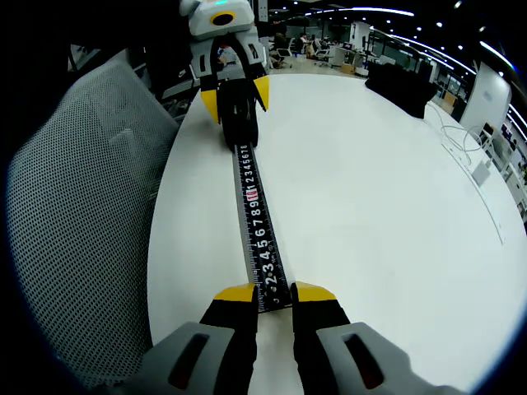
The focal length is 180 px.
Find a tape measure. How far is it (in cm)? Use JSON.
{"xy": [258, 238], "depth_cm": 13.9}
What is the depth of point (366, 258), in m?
0.13
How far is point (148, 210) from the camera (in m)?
0.19
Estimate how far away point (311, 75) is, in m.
0.48
